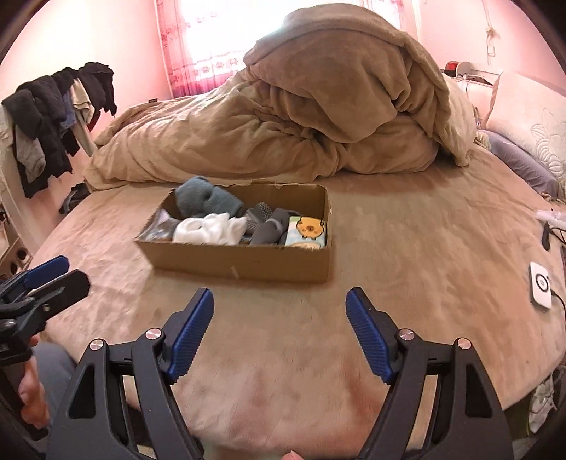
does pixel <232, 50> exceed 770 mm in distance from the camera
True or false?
true

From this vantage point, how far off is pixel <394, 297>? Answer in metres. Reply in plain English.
Pixel <394, 297> is at a depth of 0.219 m.

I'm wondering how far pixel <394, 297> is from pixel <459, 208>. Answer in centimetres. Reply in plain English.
distance from pixel <459, 208> to pixel <394, 297> is roughly 28.6 cm

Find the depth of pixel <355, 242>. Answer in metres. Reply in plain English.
The z-distance from the camera to pixel <355, 242> is 0.296 m.

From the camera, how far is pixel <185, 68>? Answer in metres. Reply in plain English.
The range from the camera to pixel <185, 68> is 2.057 m.

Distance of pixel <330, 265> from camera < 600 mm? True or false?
true

